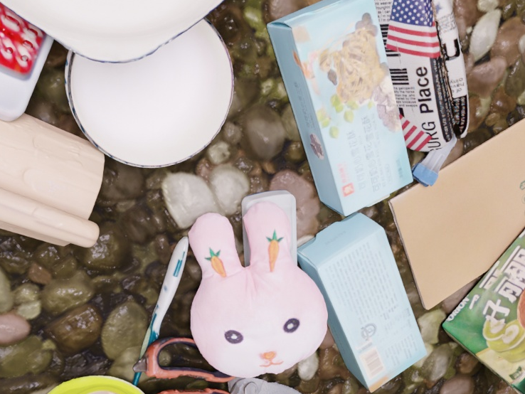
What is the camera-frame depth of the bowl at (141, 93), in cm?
47.3
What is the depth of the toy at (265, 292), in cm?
56.9
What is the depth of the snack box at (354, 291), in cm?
64.6
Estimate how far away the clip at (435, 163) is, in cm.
63.2
